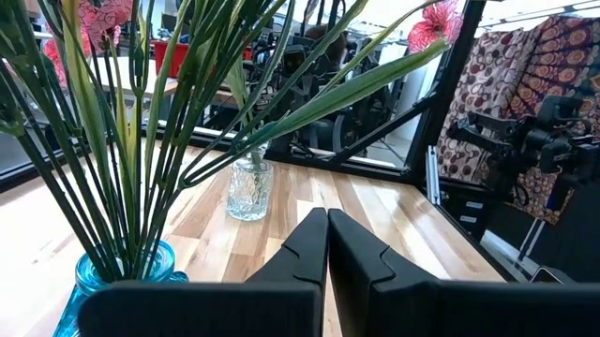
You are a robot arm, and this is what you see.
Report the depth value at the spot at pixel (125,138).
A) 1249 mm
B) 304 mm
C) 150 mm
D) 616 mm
C
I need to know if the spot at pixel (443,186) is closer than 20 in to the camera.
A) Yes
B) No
B
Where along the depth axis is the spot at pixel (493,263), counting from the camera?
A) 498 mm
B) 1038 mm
A
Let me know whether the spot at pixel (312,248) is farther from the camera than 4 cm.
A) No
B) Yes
B
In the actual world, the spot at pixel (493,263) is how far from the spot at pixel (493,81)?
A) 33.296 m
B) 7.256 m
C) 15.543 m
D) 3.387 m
D
